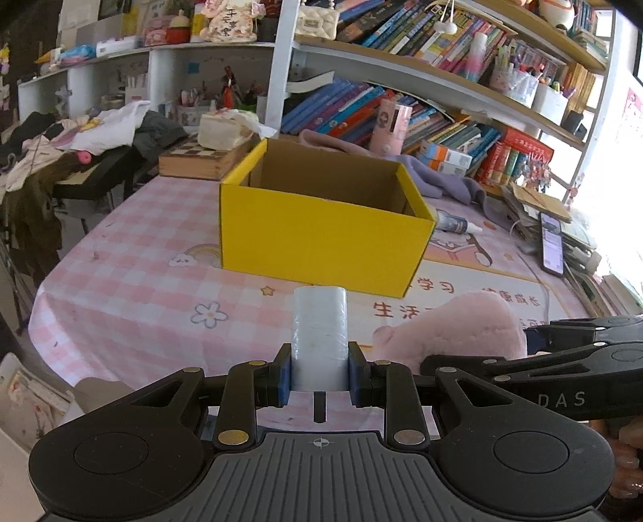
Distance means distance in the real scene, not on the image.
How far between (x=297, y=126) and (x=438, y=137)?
401 mm

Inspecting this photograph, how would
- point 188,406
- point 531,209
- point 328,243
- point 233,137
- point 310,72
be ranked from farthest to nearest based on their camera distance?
point 310,72
point 531,209
point 233,137
point 328,243
point 188,406

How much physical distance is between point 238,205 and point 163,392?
10.28 inches

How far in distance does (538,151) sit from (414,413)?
41.79 inches

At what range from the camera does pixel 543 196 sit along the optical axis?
66.3cm

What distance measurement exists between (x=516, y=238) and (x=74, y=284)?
89.9cm

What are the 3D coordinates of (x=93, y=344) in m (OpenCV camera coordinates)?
(-0.306, 0.090, 0.306)

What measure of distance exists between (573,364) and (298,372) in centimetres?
11.7

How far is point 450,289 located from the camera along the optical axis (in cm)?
42.7

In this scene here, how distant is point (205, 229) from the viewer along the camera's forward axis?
1.414ft

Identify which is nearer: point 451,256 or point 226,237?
point 226,237

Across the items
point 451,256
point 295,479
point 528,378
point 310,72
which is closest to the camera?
point 295,479

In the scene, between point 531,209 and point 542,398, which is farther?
point 531,209

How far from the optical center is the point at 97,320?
11.03 inches

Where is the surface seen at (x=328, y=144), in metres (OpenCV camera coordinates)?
(0.012, -0.315, 0.663)

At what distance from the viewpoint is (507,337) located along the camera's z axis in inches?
6.05

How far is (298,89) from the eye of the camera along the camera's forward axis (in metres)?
0.663

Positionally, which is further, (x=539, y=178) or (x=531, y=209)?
(x=539, y=178)

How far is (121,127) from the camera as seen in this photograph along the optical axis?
1.812ft

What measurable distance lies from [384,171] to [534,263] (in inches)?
16.43

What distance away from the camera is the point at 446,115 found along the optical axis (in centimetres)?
69.8

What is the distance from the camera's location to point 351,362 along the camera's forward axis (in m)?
0.115

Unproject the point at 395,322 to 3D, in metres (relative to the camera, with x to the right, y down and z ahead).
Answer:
(0.087, 0.054, 0.353)
